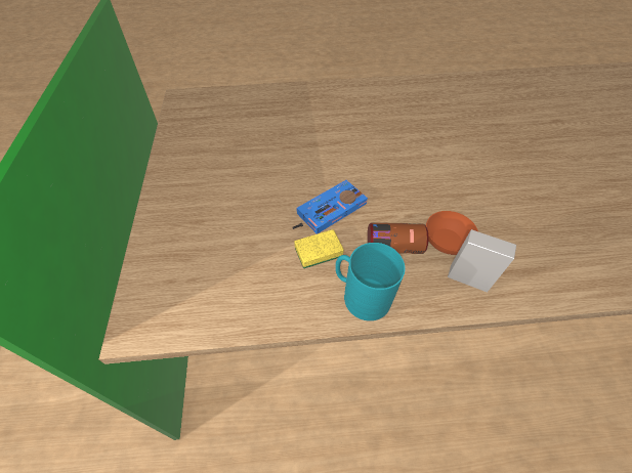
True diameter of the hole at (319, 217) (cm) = 2.4
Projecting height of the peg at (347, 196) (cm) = 0.6
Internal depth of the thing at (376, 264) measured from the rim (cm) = 12.8
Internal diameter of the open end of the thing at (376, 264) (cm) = 9.3
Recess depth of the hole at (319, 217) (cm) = 0.7
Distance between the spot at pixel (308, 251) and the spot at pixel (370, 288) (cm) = 20.6
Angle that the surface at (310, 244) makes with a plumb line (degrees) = 90
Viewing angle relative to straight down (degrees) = 37
